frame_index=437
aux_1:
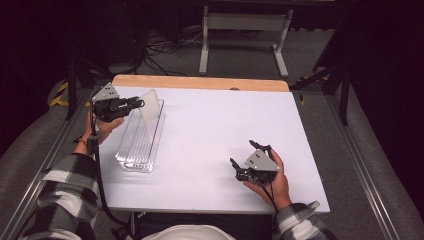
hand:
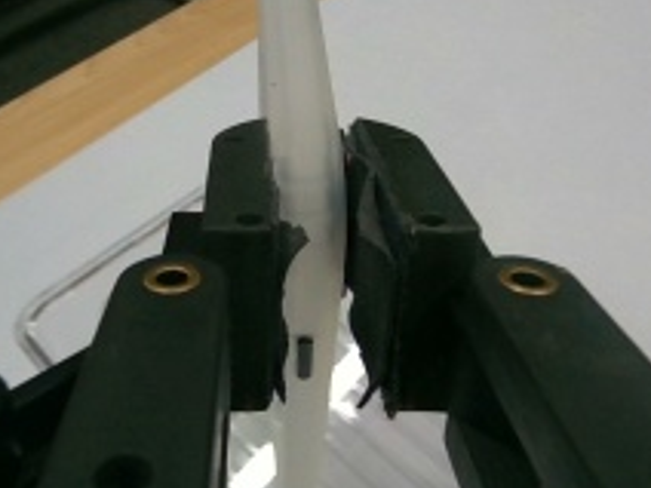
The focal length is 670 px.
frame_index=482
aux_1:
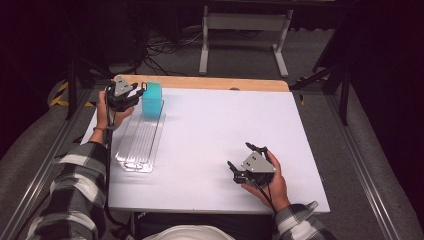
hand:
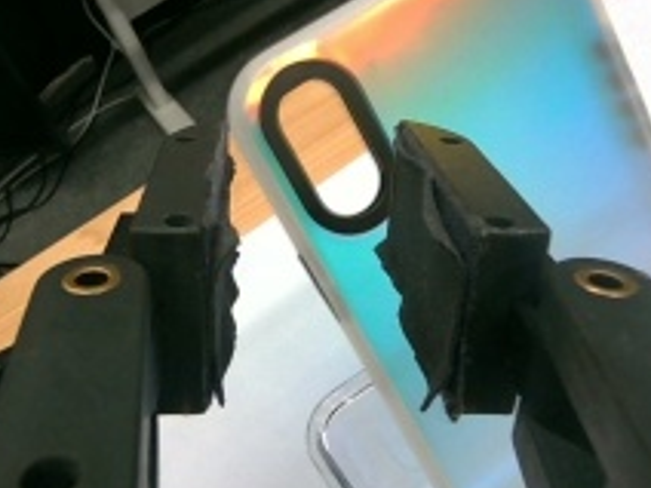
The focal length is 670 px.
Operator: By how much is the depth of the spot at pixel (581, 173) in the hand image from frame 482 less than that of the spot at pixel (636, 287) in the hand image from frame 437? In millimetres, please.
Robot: 122mm
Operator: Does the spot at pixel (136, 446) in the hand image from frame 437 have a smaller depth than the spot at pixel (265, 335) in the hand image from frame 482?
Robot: yep
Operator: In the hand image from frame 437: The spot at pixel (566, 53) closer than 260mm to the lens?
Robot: nope
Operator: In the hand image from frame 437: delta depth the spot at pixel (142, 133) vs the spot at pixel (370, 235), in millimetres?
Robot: 242mm
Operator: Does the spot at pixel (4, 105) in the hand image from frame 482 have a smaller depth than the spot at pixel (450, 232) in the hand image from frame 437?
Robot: nope
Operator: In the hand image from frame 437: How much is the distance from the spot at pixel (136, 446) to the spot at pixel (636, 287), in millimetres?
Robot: 248mm
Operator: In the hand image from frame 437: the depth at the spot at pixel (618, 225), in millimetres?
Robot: 283mm
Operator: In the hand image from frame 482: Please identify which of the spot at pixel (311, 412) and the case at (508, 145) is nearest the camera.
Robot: the case at (508, 145)
